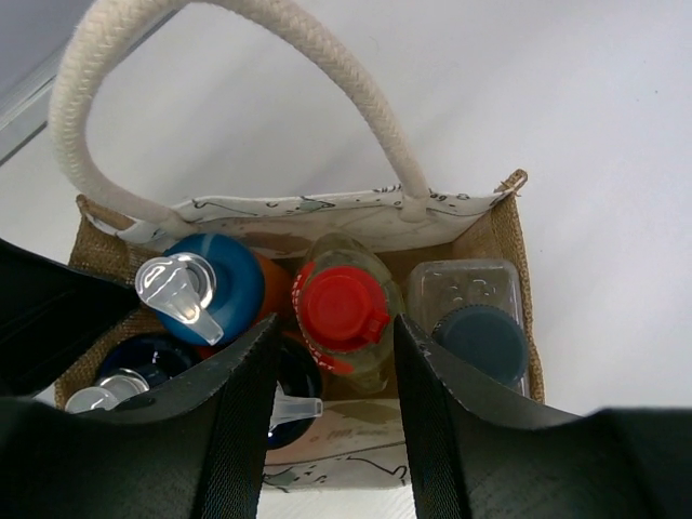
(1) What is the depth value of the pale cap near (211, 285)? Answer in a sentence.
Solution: The camera's distance to the pale cap near (211, 285) comes out to 17.5 centimeters.
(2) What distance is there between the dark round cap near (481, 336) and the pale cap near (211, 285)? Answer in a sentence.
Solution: The dark round cap near (481, 336) and the pale cap near (211, 285) sit about 10.9 centimeters from each other.
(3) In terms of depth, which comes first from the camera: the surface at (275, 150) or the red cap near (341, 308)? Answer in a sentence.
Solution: Comparing how far the surface at (275, 150) and the red cap near (341, 308) are from the camera, the nearer is the red cap near (341, 308).
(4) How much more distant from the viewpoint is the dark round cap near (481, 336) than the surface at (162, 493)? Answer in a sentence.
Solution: Subtracting the depth of the surface at (162, 493) from that of the dark round cap near (481, 336) gives 9.5 centimeters.
